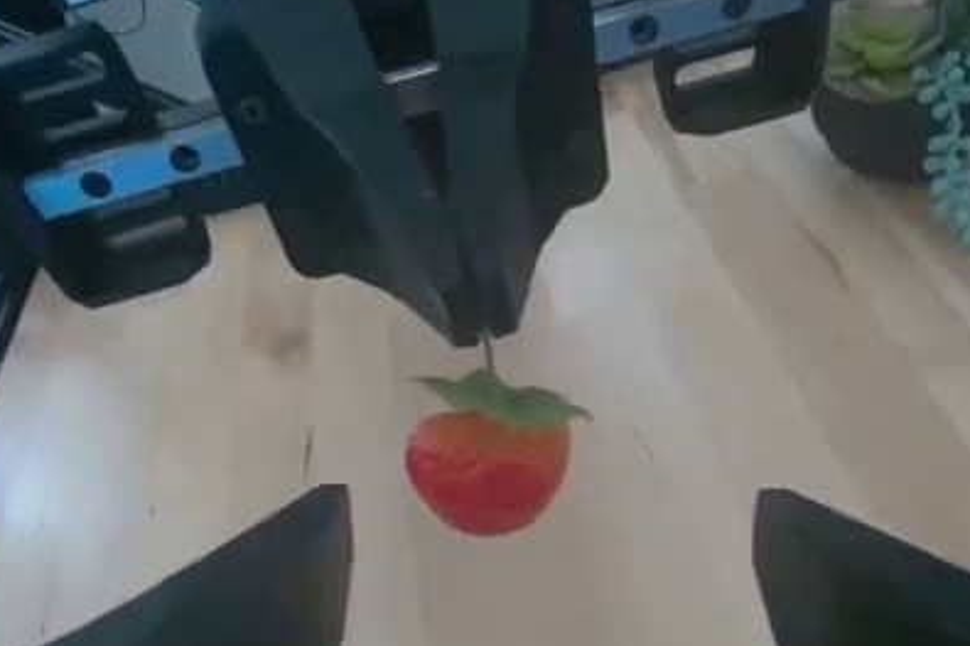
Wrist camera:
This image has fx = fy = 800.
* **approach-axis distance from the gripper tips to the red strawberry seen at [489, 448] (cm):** 1.8
